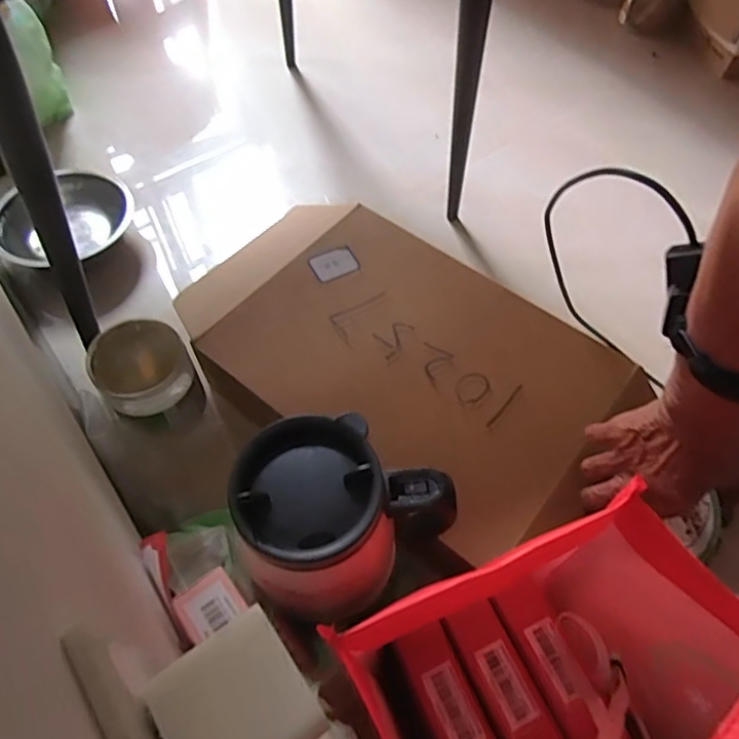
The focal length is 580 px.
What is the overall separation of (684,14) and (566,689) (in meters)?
1.134

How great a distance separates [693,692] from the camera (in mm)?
345

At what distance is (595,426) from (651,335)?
0.301m

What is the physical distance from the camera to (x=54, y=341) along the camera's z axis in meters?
0.673

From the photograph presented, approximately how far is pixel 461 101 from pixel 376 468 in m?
0.483

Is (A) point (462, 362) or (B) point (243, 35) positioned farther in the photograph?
(B) point (243, 35)

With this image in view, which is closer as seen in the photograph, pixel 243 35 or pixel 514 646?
pixel 514 646

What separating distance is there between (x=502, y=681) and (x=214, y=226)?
7.677 ft

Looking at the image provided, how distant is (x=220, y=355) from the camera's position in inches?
22.04

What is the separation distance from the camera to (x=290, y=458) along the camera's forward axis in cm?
33.0

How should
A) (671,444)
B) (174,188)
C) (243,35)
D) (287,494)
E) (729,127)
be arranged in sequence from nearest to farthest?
(287,494) < (671,444) < (729,127) < (243,35) < (174,188)

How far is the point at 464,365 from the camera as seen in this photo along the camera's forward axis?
55.4 cm

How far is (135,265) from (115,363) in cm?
25.4

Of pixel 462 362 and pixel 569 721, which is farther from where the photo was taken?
pixel 462 362

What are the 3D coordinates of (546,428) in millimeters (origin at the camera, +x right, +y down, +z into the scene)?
(157, 52, 513)

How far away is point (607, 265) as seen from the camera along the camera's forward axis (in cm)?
73.6

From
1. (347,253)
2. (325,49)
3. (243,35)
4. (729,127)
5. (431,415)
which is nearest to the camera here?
(431,415)

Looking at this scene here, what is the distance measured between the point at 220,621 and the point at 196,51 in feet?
4.949

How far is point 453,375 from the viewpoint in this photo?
0.550 metres

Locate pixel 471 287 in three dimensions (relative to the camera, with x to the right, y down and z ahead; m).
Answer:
(0.106, -0.085, 0.603)

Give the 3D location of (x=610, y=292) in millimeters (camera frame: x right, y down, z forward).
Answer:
(300, -97, 722)

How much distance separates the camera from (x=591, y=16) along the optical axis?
3.557 feet

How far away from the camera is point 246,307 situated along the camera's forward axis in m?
0.590
